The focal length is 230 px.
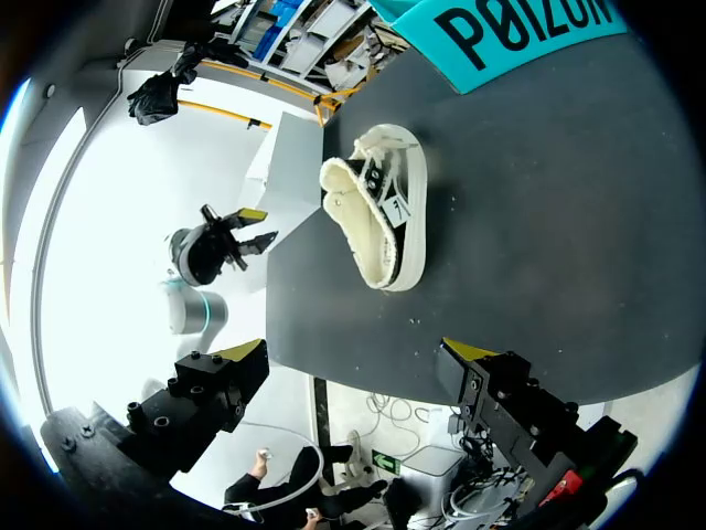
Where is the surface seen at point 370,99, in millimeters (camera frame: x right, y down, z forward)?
(35, -378, 448)

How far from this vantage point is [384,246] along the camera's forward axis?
313mm

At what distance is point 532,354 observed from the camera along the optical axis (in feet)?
0.54

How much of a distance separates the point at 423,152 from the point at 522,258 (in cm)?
20.1

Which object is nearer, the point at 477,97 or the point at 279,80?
the point at 477,97

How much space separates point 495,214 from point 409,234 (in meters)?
0.11

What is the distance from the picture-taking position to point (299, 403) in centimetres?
159.1

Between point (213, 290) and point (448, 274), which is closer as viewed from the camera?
point (448, 274)

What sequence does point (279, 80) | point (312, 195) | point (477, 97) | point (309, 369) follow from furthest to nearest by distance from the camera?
point (279, 80) > point (312, 195) > point (309, 369) > point (477, 97)

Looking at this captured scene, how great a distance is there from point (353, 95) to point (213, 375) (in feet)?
2.20

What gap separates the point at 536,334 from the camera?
0.16 metres

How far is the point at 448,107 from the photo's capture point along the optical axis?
0.905 ft

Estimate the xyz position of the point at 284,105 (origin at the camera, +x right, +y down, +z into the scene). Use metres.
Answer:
(-0.683, -1.509, 1.805)

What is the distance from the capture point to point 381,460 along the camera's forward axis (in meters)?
1.11

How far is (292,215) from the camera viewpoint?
57.2 cm

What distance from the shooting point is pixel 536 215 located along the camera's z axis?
179mm

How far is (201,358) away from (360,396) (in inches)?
61.73

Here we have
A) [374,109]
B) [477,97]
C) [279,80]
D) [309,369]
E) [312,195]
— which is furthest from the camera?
[279,80]

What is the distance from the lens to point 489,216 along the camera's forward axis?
0.736 ft

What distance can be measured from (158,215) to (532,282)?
1883mm

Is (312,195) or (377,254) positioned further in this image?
(312,195)

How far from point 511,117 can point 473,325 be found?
0.838ft

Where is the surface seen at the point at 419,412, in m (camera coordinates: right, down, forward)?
(0.340, 0.787, 1.003)
